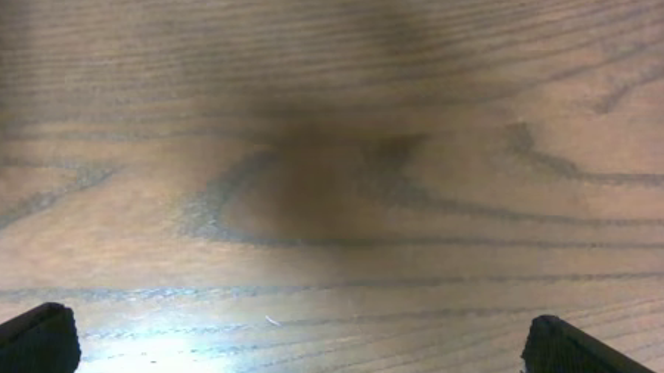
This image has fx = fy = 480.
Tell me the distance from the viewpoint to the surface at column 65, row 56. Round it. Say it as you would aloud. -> Twenty-four centimetres.
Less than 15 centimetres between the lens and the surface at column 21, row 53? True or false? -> False.
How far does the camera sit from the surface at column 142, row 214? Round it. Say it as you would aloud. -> Twenty-three centimetres.
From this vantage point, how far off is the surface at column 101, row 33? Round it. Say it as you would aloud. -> Twenty-five centimetres.
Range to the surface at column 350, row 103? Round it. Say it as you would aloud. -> Twenty-six centimetres.
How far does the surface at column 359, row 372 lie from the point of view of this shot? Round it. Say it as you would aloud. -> Twenty-three centimetres.
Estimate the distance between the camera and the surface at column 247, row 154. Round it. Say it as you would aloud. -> Twenty-five centimetres.
